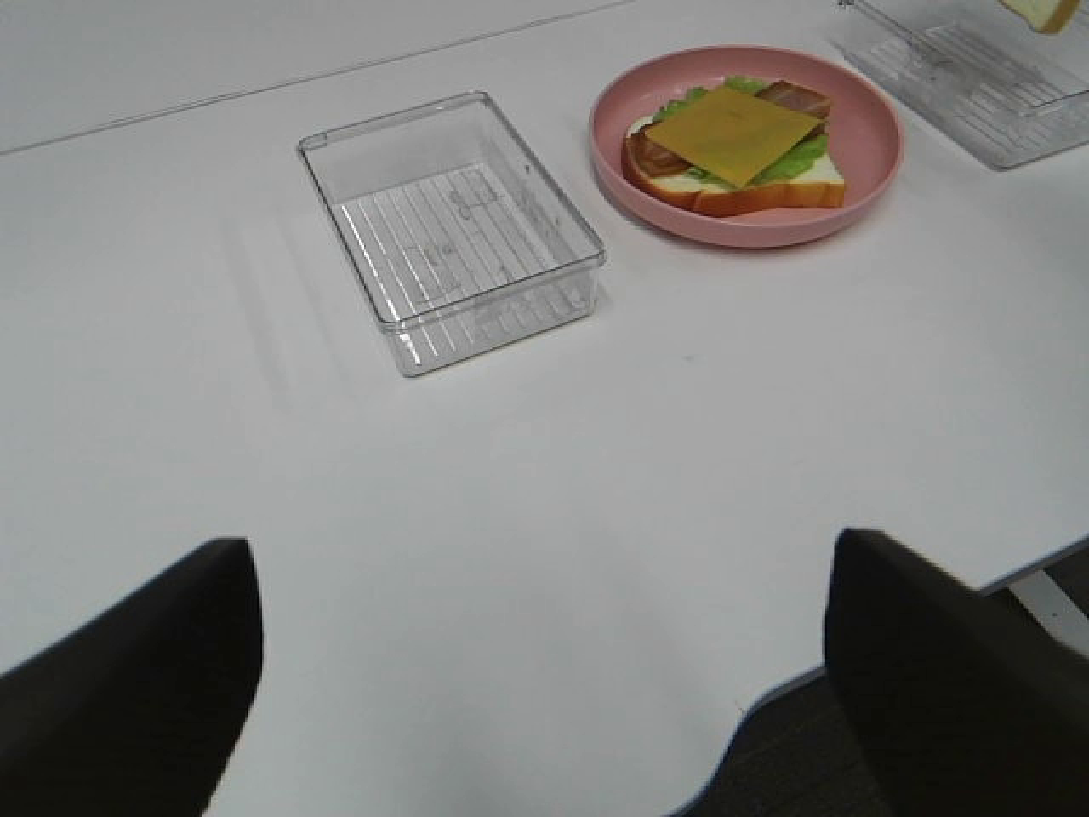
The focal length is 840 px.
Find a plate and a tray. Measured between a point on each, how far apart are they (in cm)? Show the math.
Plate: at (863, 123), depth ≈ 58.4 cm
Tray: at (473, 256), depth ≈ 53.8 cm
Gap in the image plane ≈ 28.3 cm
Depth gap = 58.4 − 53.8 = 4.6 cm
Straight-line distance = √(gap in the image plane² + depth gap²) = √(28.3² + 4.6²) = 28.7 cm
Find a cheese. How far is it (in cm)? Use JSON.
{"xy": [732, 135], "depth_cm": 55.6}
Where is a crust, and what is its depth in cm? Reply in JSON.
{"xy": [785, 194], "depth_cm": 54.2}
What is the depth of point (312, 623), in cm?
37.7
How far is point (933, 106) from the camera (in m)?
0.613
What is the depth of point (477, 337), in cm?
47.3
